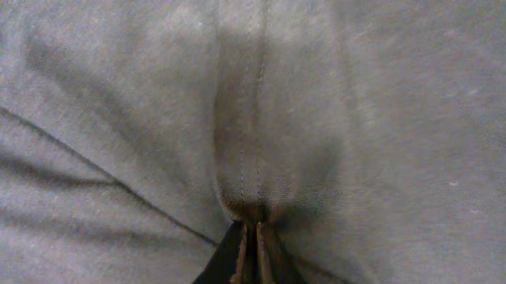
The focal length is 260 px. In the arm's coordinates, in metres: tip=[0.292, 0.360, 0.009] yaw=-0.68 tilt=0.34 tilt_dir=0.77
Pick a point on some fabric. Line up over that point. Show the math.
Fabric: pixel (192, 106)
Where the gripper would land: (249, 222)
Offset right in the image ~ -0.023 m
Offset up in the image ~ 0.047 m
Image right, in the arm's axes = (cos(yaw), sin(yaw)) = (cos(-0.68), sin(-0.68)) = (0.778, -0.629)
Image up, in the arm's axes = (-sin(yaw), cos(yaw)) = (0.629, 0.778)
Move = offset right * image right + offset up * image up = -0.023 * (0.778, -0.629) + 0.047 * (0.629, 0.778) = (0.012, 0.051) m
Goal = tip + move = (0.292, 0.360) + (0.012, 0.051) = (0.304, 0.411) m
Distance to move = sqrt(0.012**2 + 0.051**2) = 0.052 m
Lined up already (within 0.02 m)? 0.052 >= 0.02, so no
